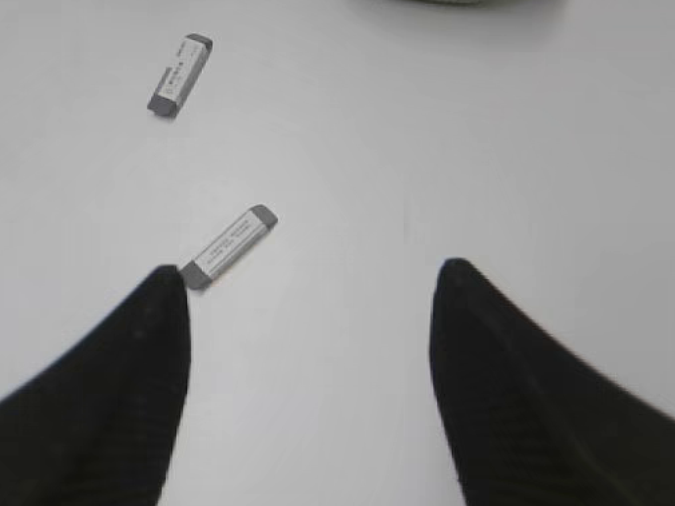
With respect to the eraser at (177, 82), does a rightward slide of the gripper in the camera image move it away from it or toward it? Away from it.
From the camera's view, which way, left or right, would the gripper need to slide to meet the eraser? Left.
